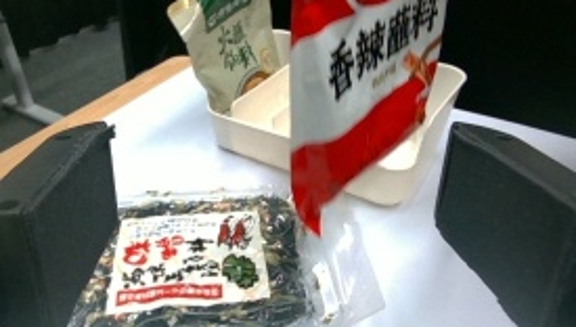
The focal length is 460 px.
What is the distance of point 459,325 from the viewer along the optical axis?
0.337 meters

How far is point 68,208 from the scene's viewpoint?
7.9 cm

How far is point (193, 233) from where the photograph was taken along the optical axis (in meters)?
0.375

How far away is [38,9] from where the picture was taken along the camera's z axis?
227.4 cm

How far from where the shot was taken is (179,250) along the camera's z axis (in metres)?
0.359

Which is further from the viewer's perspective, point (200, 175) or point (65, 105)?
point (65, 105)

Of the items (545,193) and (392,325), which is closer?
(545,193)

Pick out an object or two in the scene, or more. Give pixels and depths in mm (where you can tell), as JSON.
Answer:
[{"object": "pouch", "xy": [229, 24], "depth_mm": 464}, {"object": "hanging red bag", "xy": [361, 55], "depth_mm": 251}, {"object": "tray", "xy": [396, 181], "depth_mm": 408}, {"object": "clear pack", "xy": [193, 267]}]

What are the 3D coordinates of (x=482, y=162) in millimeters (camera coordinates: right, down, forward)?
(40, 0, 97)

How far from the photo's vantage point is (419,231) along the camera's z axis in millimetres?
414

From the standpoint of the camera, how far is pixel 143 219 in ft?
1.282

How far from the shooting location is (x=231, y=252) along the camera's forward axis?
361mm

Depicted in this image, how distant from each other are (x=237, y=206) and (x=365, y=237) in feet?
0.381

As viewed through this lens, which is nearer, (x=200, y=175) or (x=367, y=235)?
(x=367, y=235)

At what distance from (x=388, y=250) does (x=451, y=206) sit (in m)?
0.297

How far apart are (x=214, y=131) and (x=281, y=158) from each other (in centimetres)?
8.4

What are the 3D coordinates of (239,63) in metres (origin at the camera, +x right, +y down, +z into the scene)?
(-0.053, -0.108, 0.493)

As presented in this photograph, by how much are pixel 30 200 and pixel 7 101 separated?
6.988ft
